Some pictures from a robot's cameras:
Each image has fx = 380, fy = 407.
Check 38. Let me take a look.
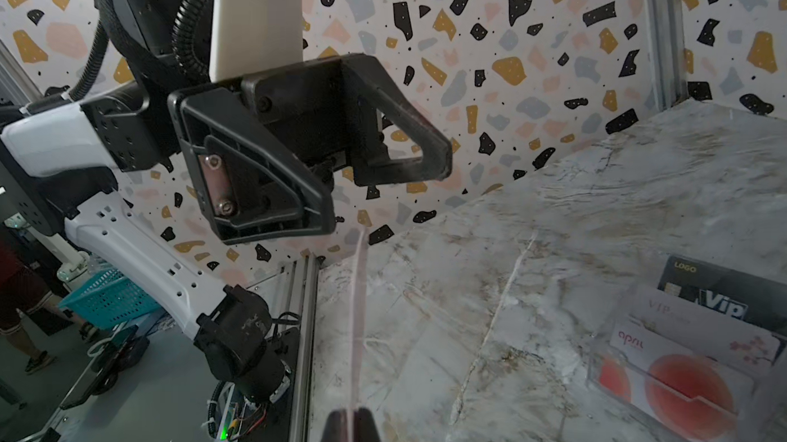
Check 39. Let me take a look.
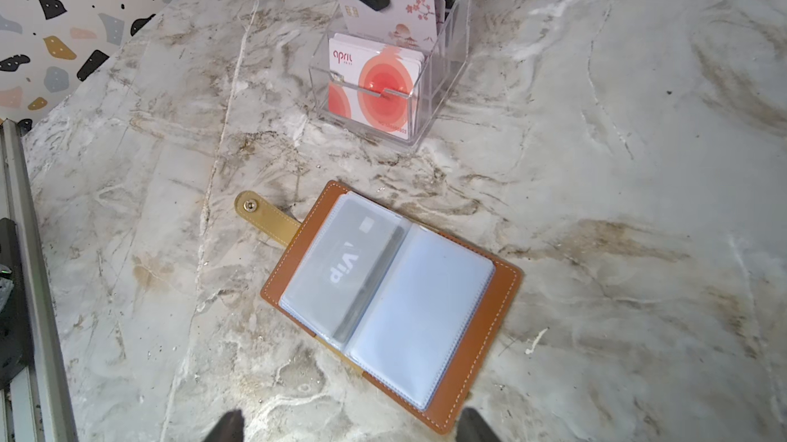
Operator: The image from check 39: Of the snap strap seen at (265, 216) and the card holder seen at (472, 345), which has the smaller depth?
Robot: card holder
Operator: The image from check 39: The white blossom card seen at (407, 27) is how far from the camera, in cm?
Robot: 28.5
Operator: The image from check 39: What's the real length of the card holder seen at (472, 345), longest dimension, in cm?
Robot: 15.8
